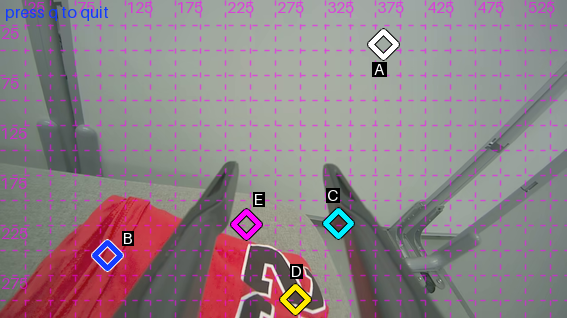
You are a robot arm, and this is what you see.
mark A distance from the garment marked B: 20.1 inches.
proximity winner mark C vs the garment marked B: Mark C.
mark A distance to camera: 16.4 inches.
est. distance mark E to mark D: 4.1 inches.
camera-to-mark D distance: 7.0 inches.
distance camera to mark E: 10.2 inches.
